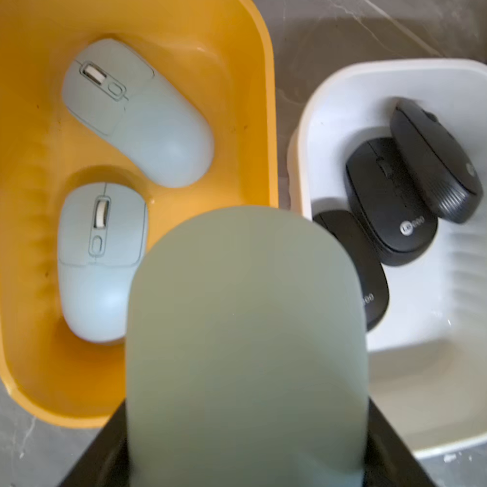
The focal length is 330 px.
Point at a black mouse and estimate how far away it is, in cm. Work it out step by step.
Location: (338, 222)
Edges: (331, 210), (383, 315)
Apparent span = sqrt((383 - 331)^2 + (315 - 210)^2) = 117 px
Real span ≈ 8.4 cm
Distance = focal length * real span / apparent span = 330 * 8.4 / 117 = 23.7 cm
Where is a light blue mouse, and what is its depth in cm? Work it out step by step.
Location: (120, 98)
Edges: (114, 146), (168, 81)
Apparent span = sqrt((168 - 114)^2 + (146 - 81)^2) = 85 px
Real span ≈ 5.4 cm
Distance = focal length * real span / apparent span = 330 * 5.4 / 85 = 21.0 cm
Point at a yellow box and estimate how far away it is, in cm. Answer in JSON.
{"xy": [172, 9], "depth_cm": 21.1}
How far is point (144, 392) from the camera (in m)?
0.066
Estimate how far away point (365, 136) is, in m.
0.271
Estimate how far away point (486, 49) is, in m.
0.286
